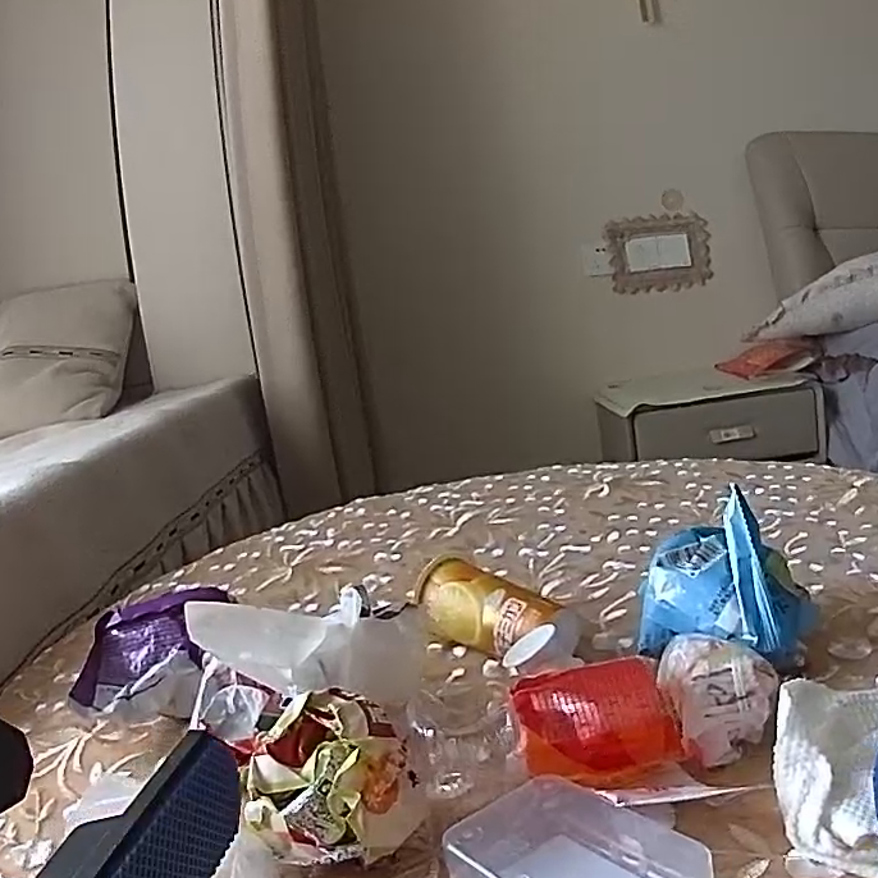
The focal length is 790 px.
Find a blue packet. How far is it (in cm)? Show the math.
Location: (710, 579)
Edge pixels: (647, 567), (794, 581)
Size in the image = √((794 - 647)² + (581 - 567)²) = 148 px
Actual size ≈ 7.4 cm
Depth = focal length · actual size / size in the image = 790 · 7.4 / 148 = 39.5 cm
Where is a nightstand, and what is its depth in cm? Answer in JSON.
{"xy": [774, 417], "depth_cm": 174.4}
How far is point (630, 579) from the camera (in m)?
0.530
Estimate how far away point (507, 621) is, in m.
0.416
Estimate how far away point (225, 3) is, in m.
1.117
